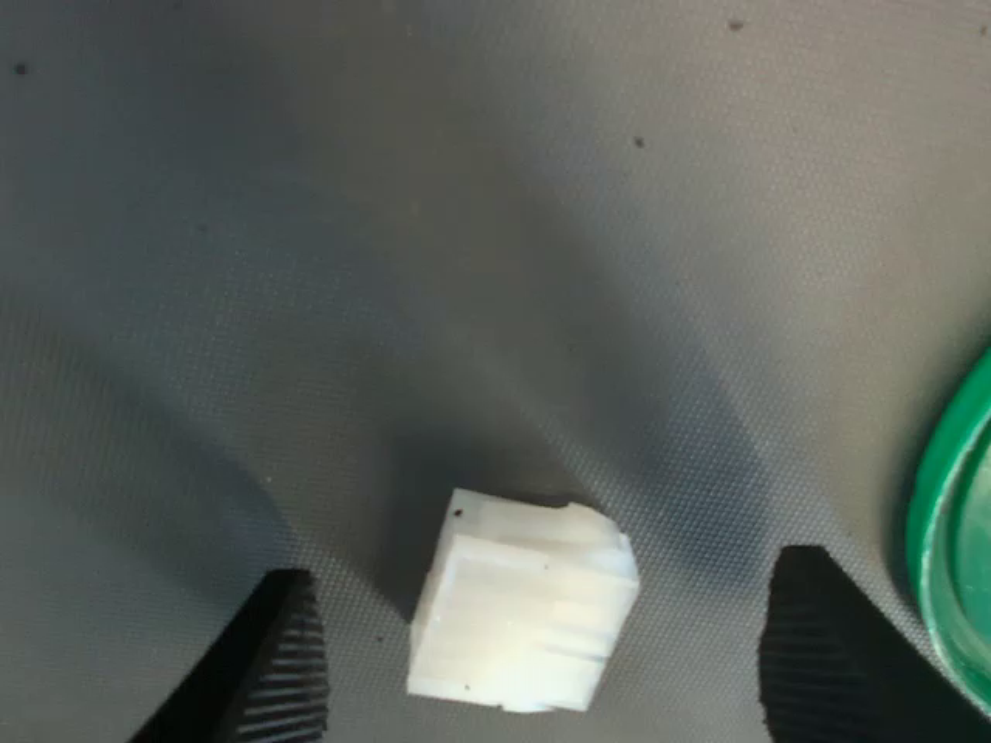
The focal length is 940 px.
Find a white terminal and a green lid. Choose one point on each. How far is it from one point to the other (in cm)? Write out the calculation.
White terminal: pixel (531, 587), depth: about 11.5 cm
Green lid: pixel (948, 540), depth: about 12.6 cm
Gap in the image plane: about 5.6 cm
Depth gap = 12.6 - 11.5 = 1.1 cm
Total distance = sqrt(gap in the image plane^2 + depth gap^2) = sqrt(5.6^2 + 1.1^2) = 5.7 cm
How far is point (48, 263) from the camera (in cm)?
10.4
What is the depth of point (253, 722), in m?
0.092
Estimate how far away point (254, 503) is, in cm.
12.1
